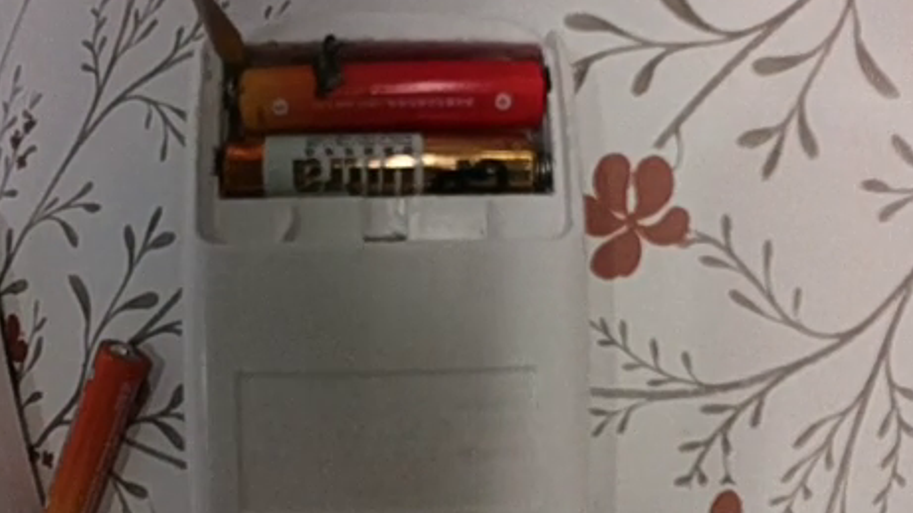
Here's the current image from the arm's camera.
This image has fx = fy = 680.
Query: If this photo were rotated a full 360 degrees, would the red-orange battery near (393, 94) end up to the right or left of the orange battery near (121, 369)?
Result: right
Query: Is the orange battery near (121, 369) neither left of the centre nor in the exact middle of the photo?
Result: no
